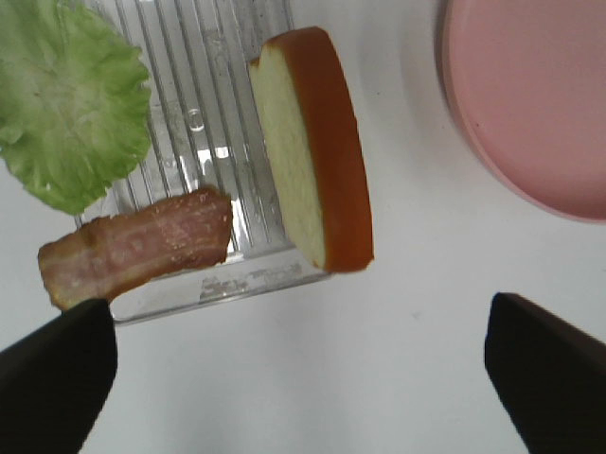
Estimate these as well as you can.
1. Test item: indicate whether the bacon strip is located left or right of the gripper.
left
2. How far should I advance the hand so its fingertips are level with the bacon strip?
0.142 m
